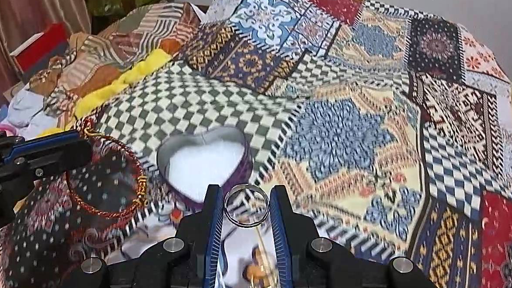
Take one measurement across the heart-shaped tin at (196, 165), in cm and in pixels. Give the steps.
True size ≈ 9.7 cm
Endpoints: (166, 183), (245, 136)
Size in the image = √((245 − 166)² + (183 − 136)²) = 92 px
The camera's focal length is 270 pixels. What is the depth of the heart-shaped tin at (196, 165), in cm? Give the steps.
Distance from the camera = focal length × true size ÷ size in the image = 270 × 9.7 ÷ 92 = 28.5 cm
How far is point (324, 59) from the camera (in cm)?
49.5
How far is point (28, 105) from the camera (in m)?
0.64
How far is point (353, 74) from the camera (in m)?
0.44
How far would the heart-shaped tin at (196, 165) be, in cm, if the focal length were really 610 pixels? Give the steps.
Distance from the camera = focal length × true size ÷ size in the image = 610 × 9.7 ÷ 92 = 64.3 cm
